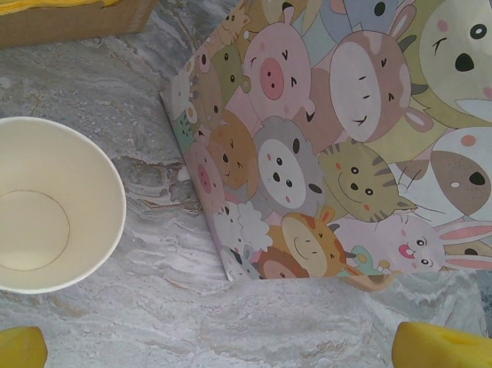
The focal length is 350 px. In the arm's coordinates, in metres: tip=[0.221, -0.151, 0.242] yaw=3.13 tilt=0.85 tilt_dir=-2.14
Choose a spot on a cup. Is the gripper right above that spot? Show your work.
Cup: pixel (27, 204)
Where the gripper would land: (72, 313)
Gap right in the image ~ -0.045 m
Gap up in the image ~ 0.080 m
Image right, in the arm's axes = (cos(yaw), sin(yaw)) = (cos(3.13), sin(3.13)) = (-1.000, 0.012)
Image up, in the arm's axes = (-sin(yaw), cos(yaw)) = (-0.012, -1.000)
Move = gap right * image right + gap up * image up = -0.045 * (-1.000, 0.012) + 0.080 * (-0.012, -1.000) = (0.044, -0.081) m
Target = tip + move = (0.221, -0.151) + (0.044, -0.081) = (0.265, -0.232) m
Length of the move = sqrt(0.044**2 + (-0.081)**2) = 0.092 m
Lined up (within 0.02 m)? 0.092 >= 0.02, so no
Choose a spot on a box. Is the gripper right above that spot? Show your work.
Box: pixel (36, 26)
Where the gripper would land: (72, 313)
Gap right in the image ~ -0.056 m
Gap up in the image ~ 0.223 m
Image right, in the arm's axes = (cos(yaw), sin(yaw)) = (cos(3.13), sin(3.13)) = (-1.000, 0.012)
Image up, in the arm's axes = (-sin(yaw), cos(yaw)) = (-0.012, -1.000)
Move = gap right * image right + gap up * image up = -0.056 * (-1.000, 0.012) + 0.223 * (-0.012, -1.000) = (0.053, -0.224) m
Target = tip + move = (0.221, -0.151) + (0.053, -0.224) = (0.274, -0.375) m
Length of the move = sqrt(0.053**2 + (-0.224)**2) = 0.230 m
Lined up (within 0.02 m)? 0.230 >= 0.02, so no
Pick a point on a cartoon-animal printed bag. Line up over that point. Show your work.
Cartoon-animal printed bag: pixel (330, 120)
Where the gripper would land: (72, 313)
Gap right in the image ~ 0.093 m
Gap up in the image ~ 0.108 m
Image right, in the arm's axes = (cos(yaw), sin(yaw)) = (cos(3.13), sin(3.13)) = (-1.000, 0.012)
Image up, in the arm's axes = (-sin(yaw), cos(yaw)) = (-0.012, -1.000)
Move = gap right * image right + gap up * image up = 0.093 * (-1.000, 0.012) + 0.108 * (-0.012, -1.000) = (-0.094, -0.107) m
Target = tip + move = (0.221, -0.151) + (-0.094, -0.107) = (0.127, -0.258) m
Length of the move = sqrt((-0.094)**2 + (-0.107)**2) = 0.142 m
Lined up before the move (within 0.02 m)? 0.142 >= 0.02, so no
